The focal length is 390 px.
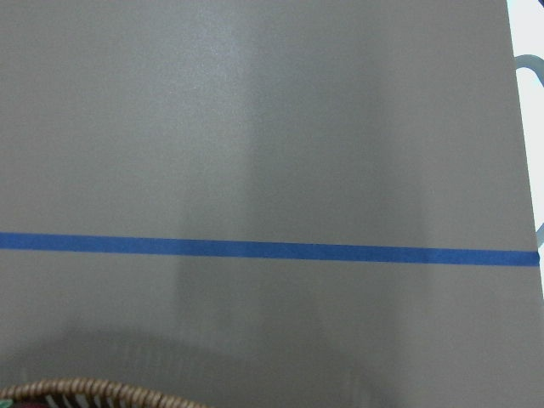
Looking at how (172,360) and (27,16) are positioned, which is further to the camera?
(27,16)

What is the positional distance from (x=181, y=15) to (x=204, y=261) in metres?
0.178

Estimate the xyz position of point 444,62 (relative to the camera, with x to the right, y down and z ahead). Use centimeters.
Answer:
(12.8, -10.5, 29.2)

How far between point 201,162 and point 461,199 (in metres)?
0.178

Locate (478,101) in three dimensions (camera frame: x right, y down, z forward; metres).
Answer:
(0.152, -0.074, 0.287)

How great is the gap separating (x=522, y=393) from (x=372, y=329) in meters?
0.103

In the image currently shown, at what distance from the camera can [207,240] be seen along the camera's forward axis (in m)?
0.250

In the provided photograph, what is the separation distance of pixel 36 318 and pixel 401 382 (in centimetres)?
22.3

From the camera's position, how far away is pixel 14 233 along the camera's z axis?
0.241 metres

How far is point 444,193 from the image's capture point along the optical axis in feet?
0.884

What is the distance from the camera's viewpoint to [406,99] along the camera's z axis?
11.13 inches

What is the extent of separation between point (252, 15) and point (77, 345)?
0.819ft

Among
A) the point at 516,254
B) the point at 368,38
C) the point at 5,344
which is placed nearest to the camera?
the point at 5,344

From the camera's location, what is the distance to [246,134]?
0.877ft

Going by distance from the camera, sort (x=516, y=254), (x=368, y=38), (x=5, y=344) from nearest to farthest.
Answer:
1. (x=5, y=344)
2. (x=516, y=254)
3. (x=368, y=38)

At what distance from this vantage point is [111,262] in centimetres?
24.2

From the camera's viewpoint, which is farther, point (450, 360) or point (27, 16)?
point (27, 16)

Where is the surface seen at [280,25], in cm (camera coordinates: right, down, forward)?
(0.6, -13.1, 28.8)

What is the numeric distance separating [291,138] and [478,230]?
0.141 metres

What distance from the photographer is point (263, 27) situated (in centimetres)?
28.7

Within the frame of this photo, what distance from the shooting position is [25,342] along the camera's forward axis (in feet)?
0.747

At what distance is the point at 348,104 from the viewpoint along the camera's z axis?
0.912 ft

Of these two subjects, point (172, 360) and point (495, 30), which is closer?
point (172, 360)
